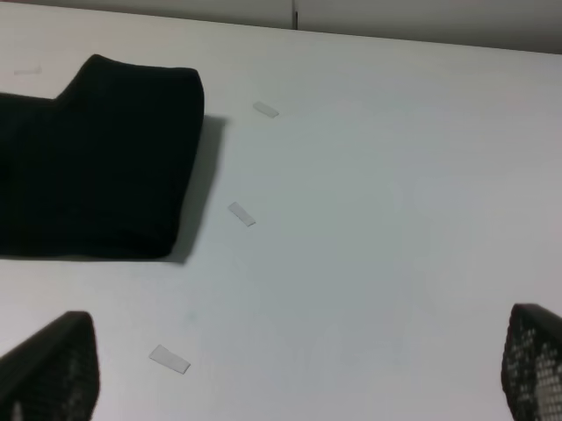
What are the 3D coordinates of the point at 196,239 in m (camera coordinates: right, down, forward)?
(-0.076, 0.024, 0.467)

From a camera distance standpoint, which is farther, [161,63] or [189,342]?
[161,63]

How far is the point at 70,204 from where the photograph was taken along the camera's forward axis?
46.4cm

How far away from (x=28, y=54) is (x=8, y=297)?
343mm

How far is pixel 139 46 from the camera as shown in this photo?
0.655 m

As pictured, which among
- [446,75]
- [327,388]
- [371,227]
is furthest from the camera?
[446,75]

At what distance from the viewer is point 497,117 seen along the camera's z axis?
569 millimetres

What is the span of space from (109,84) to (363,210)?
29.4 cm

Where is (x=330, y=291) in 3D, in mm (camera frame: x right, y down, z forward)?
(39, 65, 432)

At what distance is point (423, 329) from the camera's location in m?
0.411

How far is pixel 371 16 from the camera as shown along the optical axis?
2.178 ft

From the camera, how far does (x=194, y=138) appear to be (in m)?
0.511

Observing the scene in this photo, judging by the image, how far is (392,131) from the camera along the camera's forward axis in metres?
0.557

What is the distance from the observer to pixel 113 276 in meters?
0.443

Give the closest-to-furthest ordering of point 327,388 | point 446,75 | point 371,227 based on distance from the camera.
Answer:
point 327,388, point 371,227, point 446,75

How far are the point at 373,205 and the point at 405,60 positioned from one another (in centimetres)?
23.3

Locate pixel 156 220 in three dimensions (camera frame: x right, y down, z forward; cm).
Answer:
(-10.8, 0.8, 46.0)

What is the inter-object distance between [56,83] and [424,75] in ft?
1.368

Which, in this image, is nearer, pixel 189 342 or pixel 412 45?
pixel 189 342

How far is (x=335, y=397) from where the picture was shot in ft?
1.237

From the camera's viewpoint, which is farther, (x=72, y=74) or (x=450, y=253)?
(x=72, y=74)

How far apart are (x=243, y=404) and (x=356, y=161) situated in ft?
0.851

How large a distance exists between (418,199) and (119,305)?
0.277m
